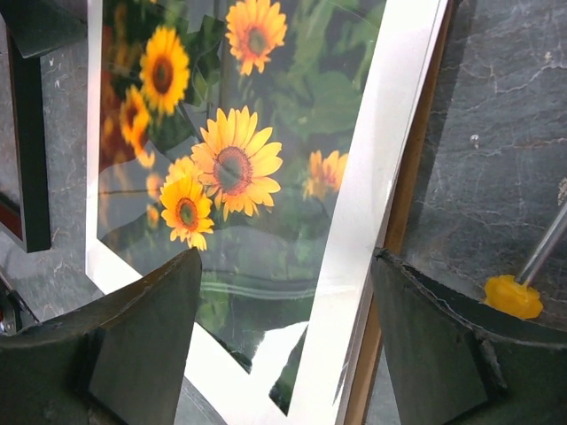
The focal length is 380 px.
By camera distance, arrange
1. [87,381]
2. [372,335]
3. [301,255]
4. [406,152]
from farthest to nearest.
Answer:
1. [301,255]
2. [372,335]
3. [406,152]
4. [87,381]

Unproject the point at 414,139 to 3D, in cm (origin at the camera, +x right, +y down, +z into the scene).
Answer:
(5.1, -2.9, 14.9)

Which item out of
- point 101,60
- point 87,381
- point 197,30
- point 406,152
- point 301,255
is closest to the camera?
point 87,381

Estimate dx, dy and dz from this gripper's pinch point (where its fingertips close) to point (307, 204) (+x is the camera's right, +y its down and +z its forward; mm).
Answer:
(11, -21, 38)

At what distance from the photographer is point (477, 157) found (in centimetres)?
13.5

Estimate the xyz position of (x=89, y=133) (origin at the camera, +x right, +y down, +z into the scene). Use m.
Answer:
(-0.175, -0.072, 0.347)

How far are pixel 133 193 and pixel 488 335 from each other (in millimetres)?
286

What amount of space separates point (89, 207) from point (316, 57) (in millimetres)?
283

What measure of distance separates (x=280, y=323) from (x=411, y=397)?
0.12 meters

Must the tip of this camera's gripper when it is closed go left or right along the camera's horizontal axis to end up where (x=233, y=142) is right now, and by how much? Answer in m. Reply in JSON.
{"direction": "left", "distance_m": 0.029}

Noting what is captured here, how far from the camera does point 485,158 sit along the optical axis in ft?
0.44

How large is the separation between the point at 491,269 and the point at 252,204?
12.2cm

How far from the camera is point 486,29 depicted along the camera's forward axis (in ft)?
0.42

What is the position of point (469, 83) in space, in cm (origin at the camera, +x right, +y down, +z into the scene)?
(6.6, -4.6, 13.4)

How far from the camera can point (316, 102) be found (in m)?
0.18

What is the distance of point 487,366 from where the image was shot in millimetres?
61

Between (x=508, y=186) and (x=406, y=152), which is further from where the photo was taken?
(x=406, y=152)

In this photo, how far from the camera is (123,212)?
0.32 m

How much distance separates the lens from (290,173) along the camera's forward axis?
0.19m

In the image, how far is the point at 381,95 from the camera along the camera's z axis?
6.14 inches

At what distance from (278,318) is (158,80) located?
0.18 m

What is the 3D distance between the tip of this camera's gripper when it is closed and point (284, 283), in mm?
59

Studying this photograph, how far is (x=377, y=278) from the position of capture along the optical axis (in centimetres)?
13.4

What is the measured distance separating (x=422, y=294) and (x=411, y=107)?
0.271ft

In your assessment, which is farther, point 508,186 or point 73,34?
point 73,34

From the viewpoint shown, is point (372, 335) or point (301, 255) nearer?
point (372, 335)

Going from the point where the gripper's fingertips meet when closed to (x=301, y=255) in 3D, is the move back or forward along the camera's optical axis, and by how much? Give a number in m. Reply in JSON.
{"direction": "forward", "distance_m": 0.045}
